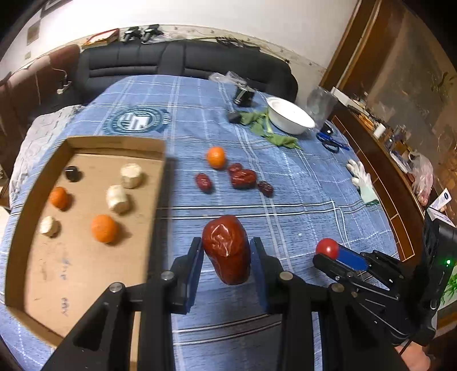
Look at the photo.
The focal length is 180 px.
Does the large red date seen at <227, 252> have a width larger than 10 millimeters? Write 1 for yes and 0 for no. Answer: 1
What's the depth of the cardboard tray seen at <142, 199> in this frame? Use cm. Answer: Roughly 21.4 centimeters.
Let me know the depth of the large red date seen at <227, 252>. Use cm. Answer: Roughly 9.8 centimeters.
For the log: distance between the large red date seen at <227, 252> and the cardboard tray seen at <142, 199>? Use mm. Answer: Roughly 162 millimeters.
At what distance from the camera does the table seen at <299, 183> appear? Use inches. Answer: Roughly 12.4 inches.
